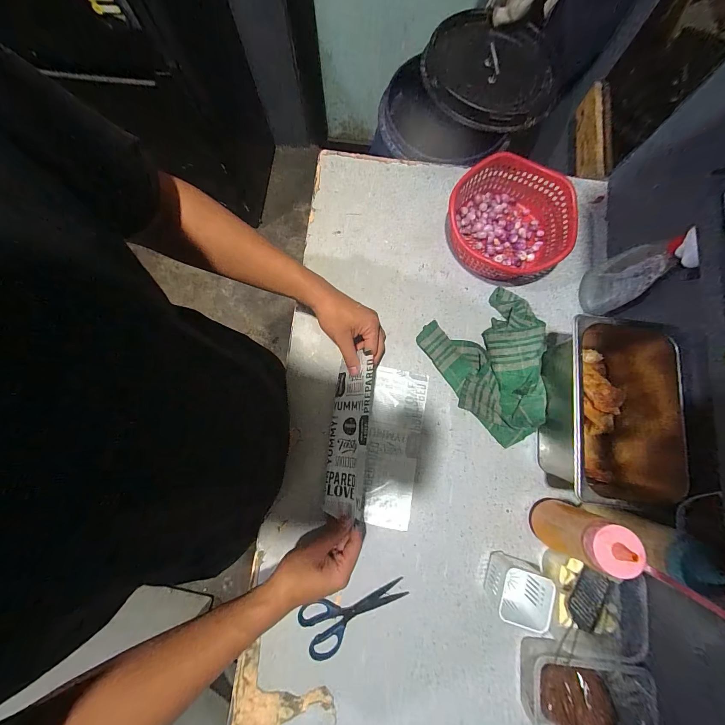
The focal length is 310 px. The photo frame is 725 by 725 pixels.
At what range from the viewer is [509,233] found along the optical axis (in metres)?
0.617

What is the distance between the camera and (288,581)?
1.330ft

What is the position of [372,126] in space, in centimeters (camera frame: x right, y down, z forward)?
(5.3, -125.0, 165.4)

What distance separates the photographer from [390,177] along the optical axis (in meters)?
0.658

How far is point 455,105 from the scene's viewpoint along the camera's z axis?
0.756 meters

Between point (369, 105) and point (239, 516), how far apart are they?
1.886 meters

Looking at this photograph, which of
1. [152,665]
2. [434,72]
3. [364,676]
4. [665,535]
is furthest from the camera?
[434,72]

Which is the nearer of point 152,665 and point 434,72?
point 152,665

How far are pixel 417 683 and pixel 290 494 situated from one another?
34.7 centimetres

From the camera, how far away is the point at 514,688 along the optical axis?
0.486 m

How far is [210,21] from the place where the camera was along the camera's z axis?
39.76 inches

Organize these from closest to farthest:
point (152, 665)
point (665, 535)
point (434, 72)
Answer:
1. point (152, 665)
2. point (665, 535)
3. point (434, 72)

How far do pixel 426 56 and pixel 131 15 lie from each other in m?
0.754

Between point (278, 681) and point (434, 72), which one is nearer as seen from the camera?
point (278, 681)

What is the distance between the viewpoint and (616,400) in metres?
0.501

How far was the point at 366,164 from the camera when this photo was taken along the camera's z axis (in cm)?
66.3

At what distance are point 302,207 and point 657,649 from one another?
191.4cm

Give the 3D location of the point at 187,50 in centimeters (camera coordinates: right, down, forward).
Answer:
(-54.6, -97.5, 97.5)

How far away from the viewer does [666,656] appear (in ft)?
1.540

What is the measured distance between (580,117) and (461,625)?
1125mm

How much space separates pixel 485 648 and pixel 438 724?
0.124m

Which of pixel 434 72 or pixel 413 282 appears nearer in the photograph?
pixel 413 282

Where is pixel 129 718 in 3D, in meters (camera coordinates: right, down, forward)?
(-0.216, 0.329, 0.289)
